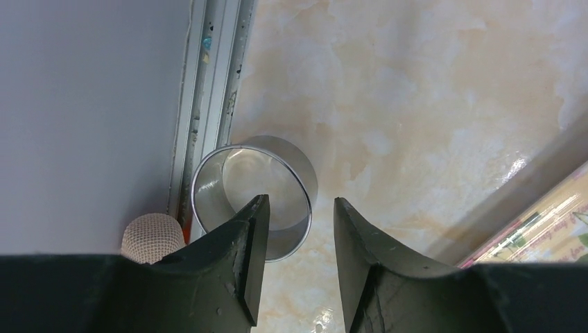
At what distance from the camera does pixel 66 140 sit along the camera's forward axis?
0.154 metres

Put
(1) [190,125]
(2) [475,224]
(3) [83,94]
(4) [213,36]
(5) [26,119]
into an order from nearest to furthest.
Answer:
(5) [26,119], (3) [83,94], (2) [475,224], (4) [213,36], (1) [190,125]

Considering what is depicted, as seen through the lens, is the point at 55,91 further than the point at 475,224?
No

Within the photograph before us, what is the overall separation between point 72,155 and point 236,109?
0.305 feet

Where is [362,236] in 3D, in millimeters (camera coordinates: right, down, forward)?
(20, 22, 93)

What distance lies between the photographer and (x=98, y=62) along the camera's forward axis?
0.156 metres

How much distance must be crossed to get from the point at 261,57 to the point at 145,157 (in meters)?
0.113

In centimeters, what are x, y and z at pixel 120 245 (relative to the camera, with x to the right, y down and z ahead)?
(-13.3, 5.9, 22.1)

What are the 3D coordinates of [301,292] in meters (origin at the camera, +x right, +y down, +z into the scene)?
(0.002, 0.091, 0.217)

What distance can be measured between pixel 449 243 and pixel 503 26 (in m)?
0.122

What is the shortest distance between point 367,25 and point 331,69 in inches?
1.15

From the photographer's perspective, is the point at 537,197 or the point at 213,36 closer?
the point at 537,197

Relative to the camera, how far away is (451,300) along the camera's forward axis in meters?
0.038

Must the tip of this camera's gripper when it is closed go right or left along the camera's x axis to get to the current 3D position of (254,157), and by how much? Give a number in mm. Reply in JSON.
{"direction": "left", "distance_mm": 29}

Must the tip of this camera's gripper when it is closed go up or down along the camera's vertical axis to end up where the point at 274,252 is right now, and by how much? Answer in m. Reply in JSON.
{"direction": "down", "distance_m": 0.032}

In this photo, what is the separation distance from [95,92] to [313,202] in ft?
0.450

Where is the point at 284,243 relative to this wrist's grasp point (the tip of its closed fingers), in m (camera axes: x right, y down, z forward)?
(-0.009, 0.028, 0.038)

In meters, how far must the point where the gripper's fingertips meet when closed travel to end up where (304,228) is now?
0.034

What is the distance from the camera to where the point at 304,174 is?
6.94 inches

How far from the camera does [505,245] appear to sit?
0.559 feet

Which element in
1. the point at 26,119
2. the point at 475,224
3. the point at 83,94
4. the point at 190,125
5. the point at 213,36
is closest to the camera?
the point at 26,119

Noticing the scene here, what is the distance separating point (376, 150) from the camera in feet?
0.579

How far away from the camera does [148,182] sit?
0.738ft

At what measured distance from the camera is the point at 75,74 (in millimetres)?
147

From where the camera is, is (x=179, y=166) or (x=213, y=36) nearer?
(x=213, y=36)

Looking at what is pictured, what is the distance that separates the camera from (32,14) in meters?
0.122
